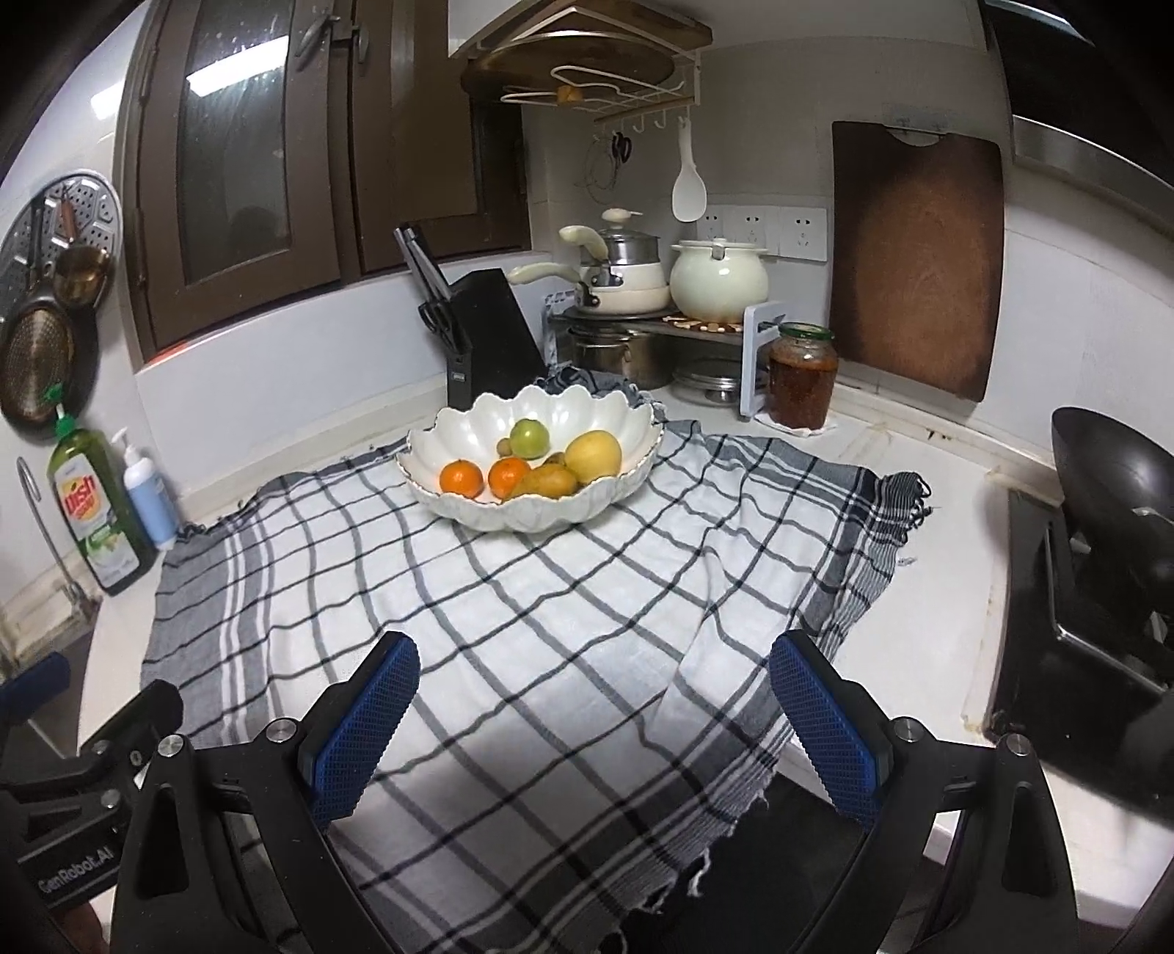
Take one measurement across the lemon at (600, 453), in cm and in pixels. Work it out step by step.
True size ~ 5.9 cm
Opposite edges: (565, 464), (620, 448)
Size in the image = sqrt((620 - 565)**2 + (464 - 448)**2) = 57 px
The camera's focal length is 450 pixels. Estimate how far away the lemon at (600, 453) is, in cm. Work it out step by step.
Depth = focal length * true size / size in the image = 450 * 5.9 / 57 = 46.6 cm
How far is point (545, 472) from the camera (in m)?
0.436
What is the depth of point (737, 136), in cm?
55.1
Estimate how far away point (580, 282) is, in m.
0.691
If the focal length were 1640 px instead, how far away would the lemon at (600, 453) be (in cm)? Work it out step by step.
Depth = focal length * true size / size in the image = 1640 * 5.9 / 57 = 169.8 cm
